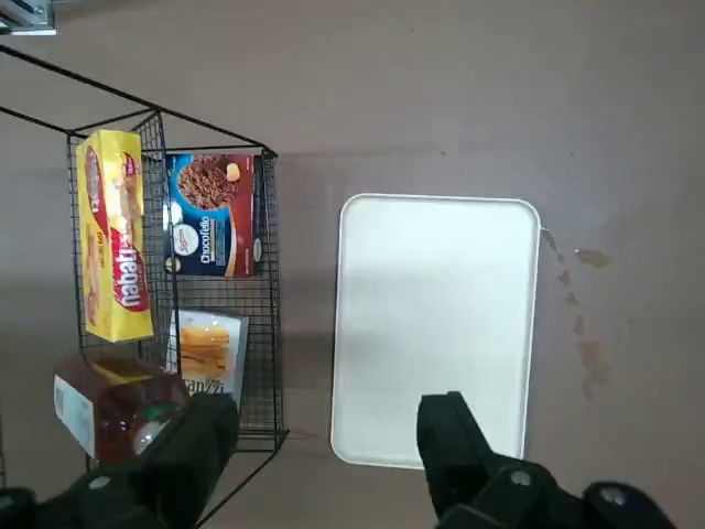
Which is closer to where the photo was taken from, the rack at pixel (x=272, y=330) or the tea bottle at pixel (x=121, y=406)?
Answer: the tea bottle
Depth estimate for point (x=227, y=348), please. Give it in centimeters.
Answer: 56.9 cm
For this image, determine the depth of the tray at pixel (x=434, y=321). Give it in centimeters.
Answer: 59.5 cm
Can you tell how far point (x=622, y=274) is from the camera? Give it in centimeters.
Answer: 57.1 cm
Does point (x=155, y=396) lie beyond 20 cm of the camera?
Answer: yes
I'd like to know which is nearer the camera: point (x=97, y=161) or point (x=227, y=283).
Answer: point (x=97, y=161)
Does point (x=225, y=327) sit beyond the 30 cm mark from the camera?
Answer: yes
Please tell me the depth of point (x=380, y=73) as seen from the camera. Give it in centimeters.
Answer: 57.9 cm
